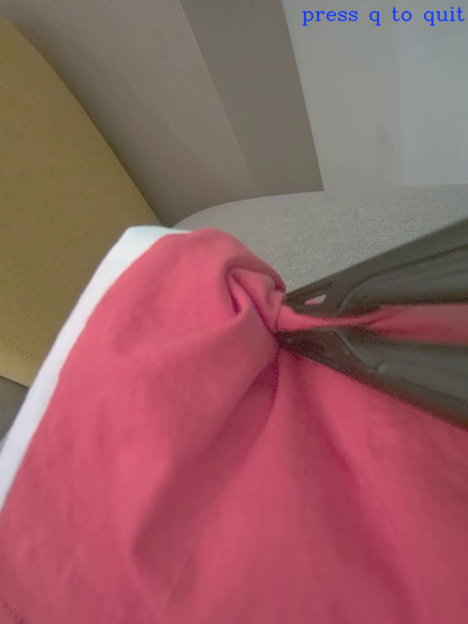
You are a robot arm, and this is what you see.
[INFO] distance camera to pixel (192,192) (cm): 47
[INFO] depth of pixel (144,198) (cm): 49
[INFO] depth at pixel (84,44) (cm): 36
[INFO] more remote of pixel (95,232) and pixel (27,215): pixel (95,232)
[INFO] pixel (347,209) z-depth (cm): 33
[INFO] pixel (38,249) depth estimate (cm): 37
